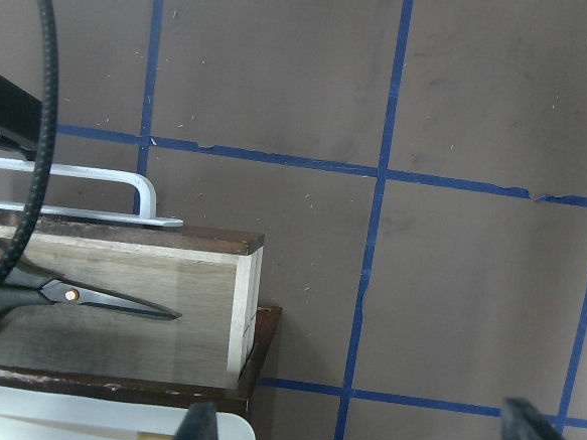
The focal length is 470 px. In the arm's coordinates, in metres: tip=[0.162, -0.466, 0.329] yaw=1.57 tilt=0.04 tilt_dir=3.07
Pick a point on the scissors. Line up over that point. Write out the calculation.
Scissors: pixel (29, 286)
Going straight down, the gripper lands at: (334, 277)
Gap right in the picture ≈ -0.232 m
Gap up in the picture ≈ 0.017 m
Picture right, in the arm's axes = (cos(yaw), sin(yaw)) = (cos(1.57), sin(1.57)) = (0.001, 1.000)
Picture up, in the arm's axes = (-sin(yaw), cos(yaw)) = (-1.000, 0.001)
Move = gap right · picture right + gap up · picture up = -0.232 · (0.001, 1.000) + 0.017 · (-1.000, 0.001) = (-0.017, -0.232) m
New position = tip + move = (0.162, -0.466) + (-0.017, -0.232) = (0.145, -0.698) m
Distance to move = √((-0.017)² + (-0.232)²) = 0.233 m
Lined up before moving (within 0.02 m)? 0.233 ≥ 0.02, so no
